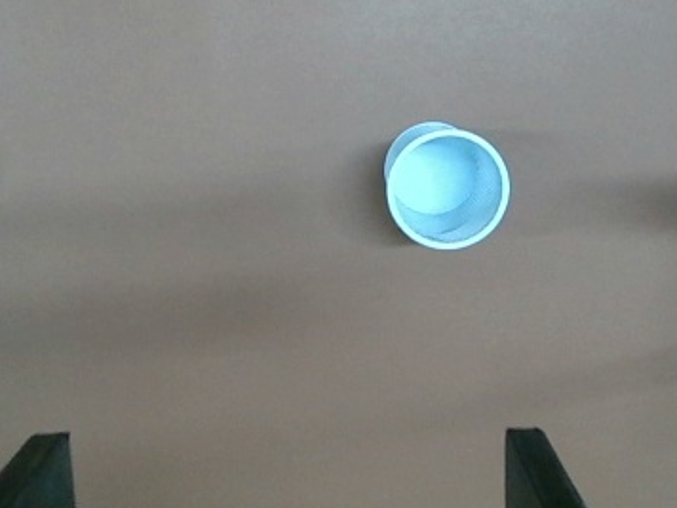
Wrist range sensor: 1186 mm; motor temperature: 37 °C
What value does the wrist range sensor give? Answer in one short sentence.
The wrist range sensor reads 1186 mm.
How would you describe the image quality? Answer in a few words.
Slightly soft and grainy
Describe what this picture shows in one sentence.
A light blue, cup-shaped container with a mesh-like wall sits empty on a plain grey-brown surface, seen from above.
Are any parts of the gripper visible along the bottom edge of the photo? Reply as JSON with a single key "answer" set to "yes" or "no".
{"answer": "yes"}
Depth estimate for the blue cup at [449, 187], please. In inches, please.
24.6
